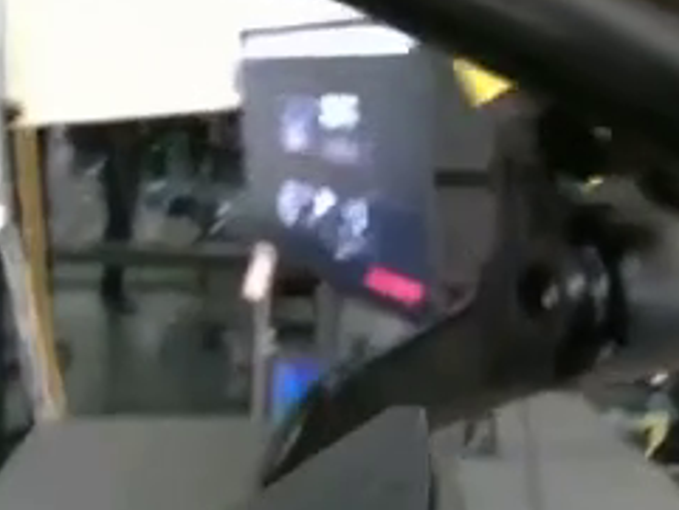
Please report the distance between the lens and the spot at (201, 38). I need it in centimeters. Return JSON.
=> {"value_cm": 330.3}
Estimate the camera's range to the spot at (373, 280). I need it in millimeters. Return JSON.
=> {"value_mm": 1044}
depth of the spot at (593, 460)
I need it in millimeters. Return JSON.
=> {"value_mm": 1066}
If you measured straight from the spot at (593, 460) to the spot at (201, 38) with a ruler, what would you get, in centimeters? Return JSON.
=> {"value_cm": 256.0}
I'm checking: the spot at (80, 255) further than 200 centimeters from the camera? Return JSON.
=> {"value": true}
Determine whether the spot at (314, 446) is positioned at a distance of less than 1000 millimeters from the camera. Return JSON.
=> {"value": true}
